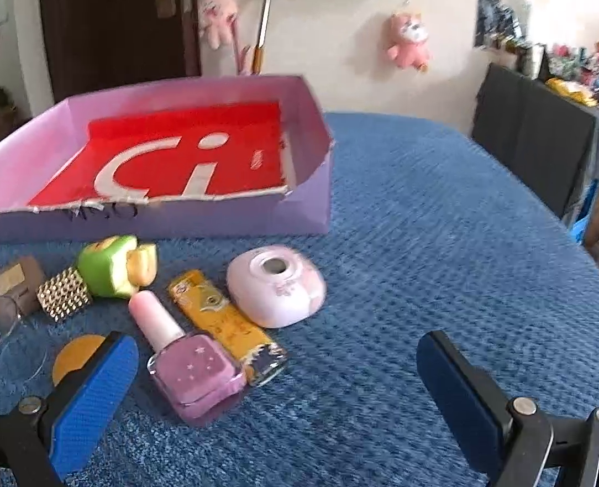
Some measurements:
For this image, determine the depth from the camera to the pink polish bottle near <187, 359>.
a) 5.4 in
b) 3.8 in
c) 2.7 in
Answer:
a) 5.4 in
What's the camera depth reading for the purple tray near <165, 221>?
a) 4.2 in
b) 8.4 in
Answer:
b) 8.4 in
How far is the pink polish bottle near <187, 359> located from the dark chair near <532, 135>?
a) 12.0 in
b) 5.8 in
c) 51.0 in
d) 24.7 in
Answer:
c) 51.0 in
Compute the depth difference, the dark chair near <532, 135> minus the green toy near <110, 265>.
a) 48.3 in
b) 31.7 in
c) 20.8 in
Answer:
b) 31.7 in
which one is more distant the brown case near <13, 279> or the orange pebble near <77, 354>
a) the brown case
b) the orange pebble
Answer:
a) the brown case
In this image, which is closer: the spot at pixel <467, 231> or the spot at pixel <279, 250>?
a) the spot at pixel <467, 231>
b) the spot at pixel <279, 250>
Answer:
b) the spot at pixel <279, 250>
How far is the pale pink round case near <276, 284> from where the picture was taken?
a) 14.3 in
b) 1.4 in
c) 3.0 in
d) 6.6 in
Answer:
d) 6.6 in
